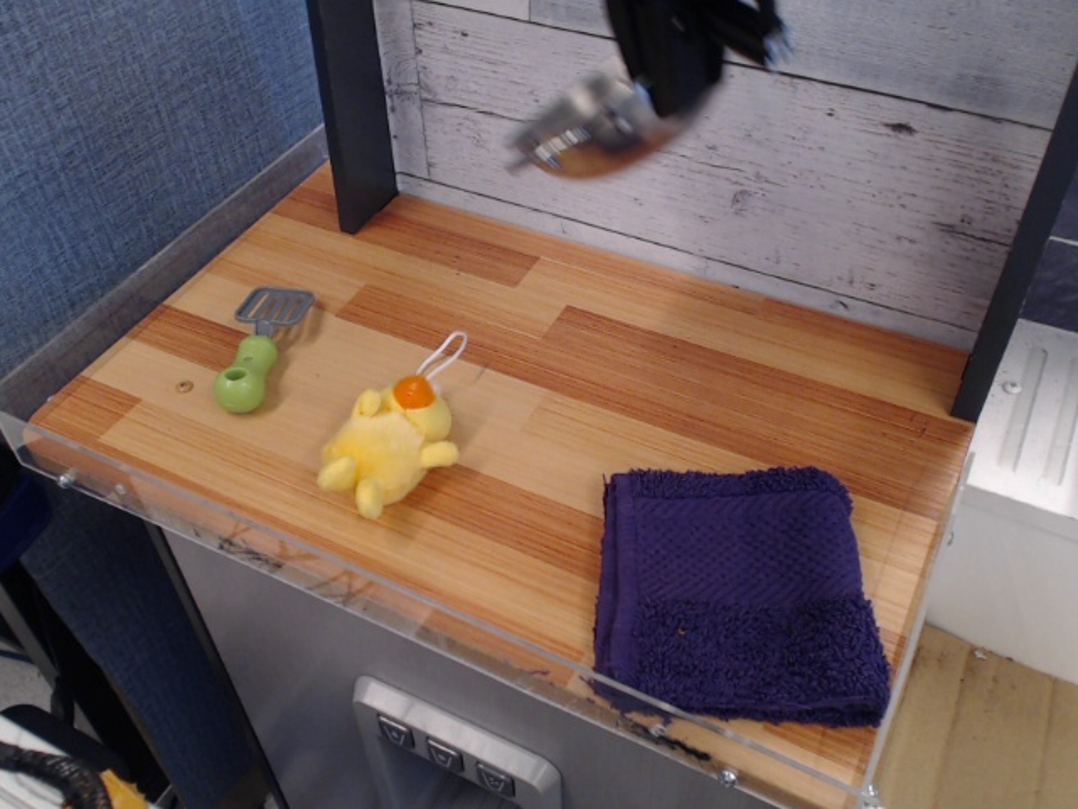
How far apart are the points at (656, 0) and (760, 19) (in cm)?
3.7
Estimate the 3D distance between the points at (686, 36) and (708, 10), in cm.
1.2
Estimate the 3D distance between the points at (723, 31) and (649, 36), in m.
0.03
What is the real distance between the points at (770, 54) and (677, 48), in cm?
3.3
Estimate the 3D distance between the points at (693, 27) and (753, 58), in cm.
2.6
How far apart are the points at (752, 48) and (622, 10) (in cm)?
5.2
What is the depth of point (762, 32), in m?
0.30
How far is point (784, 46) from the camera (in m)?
0.31
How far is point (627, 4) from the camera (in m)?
0.34
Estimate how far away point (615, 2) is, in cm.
33.9
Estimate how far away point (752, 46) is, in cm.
30.8
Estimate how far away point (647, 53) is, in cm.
35.7
